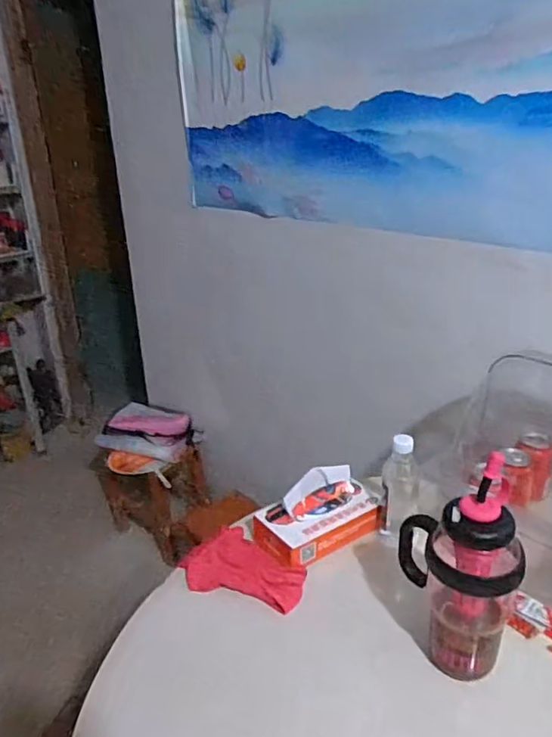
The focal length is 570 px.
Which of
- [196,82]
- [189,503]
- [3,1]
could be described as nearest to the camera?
[196,82]

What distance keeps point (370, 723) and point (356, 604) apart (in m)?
0.173

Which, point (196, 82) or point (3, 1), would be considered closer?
point (196, 82)

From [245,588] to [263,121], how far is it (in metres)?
1.012

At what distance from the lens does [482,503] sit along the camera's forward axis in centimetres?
64.9

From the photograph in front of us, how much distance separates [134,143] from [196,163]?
0.398 meters

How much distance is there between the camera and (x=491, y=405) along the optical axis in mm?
1007

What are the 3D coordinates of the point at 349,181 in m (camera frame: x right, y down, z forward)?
(0.154, -0.392, 1.200)

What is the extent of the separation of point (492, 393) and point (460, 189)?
37.6cm

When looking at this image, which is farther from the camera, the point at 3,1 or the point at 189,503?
the point at 3,1

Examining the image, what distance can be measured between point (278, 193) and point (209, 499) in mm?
1068

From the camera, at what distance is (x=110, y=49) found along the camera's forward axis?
1682mm

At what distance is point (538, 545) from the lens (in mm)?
859

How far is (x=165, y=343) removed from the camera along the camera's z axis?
6.613 ft

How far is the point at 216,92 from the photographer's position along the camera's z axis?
4.602 ft

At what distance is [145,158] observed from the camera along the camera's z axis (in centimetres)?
184.1

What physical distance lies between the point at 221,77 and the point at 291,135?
0.260 metres

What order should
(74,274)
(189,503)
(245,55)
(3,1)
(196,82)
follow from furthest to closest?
(74,274) → (3,1) → (189,503) → (196,82) → (245,55)

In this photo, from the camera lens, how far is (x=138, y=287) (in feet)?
6.577

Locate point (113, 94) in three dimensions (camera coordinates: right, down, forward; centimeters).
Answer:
(-49.7, -83.4, 174.8)

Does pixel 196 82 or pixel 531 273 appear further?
pixel 196 82

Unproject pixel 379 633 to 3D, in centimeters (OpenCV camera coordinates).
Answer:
(13.9, 35.8, 77.3)

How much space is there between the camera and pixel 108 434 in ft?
6.353
